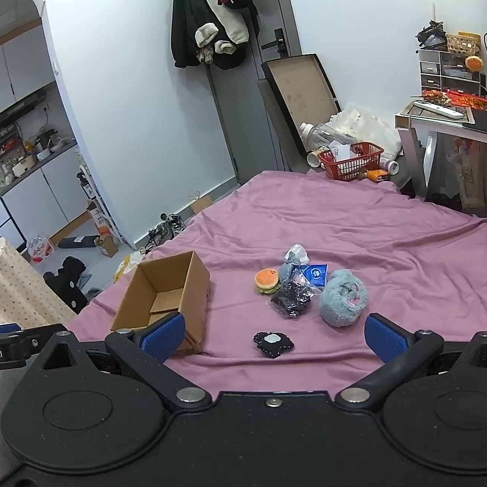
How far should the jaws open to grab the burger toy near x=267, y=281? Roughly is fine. 46 millimetres
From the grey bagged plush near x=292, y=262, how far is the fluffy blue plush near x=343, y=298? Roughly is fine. 133 millimetres
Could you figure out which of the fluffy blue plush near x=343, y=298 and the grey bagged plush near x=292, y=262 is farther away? the grey bagged plush
